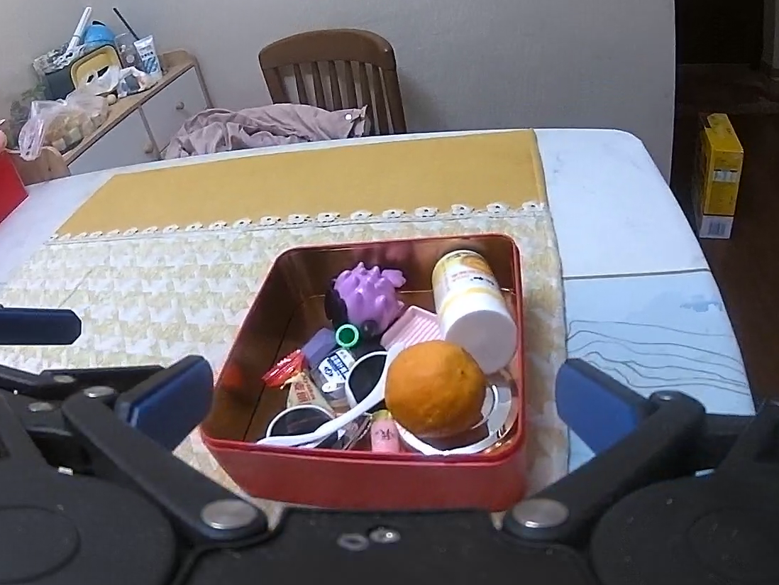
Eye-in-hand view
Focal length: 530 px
If a robot cleared objects in order of distance from the camera, farthest first, would the purple spiky toy be cleared before the orange at (435, 387)?
=> Yes.
Looking from the bottom of the picture upward, is the purple spiky toy seen earlier than the orange at (435, 387)?
=> No.
If objects in the photo were listed from top to bottom, which of the purple spiky toy or the orange at (435, 387) would come earlier?
=> The purple spiky toy.
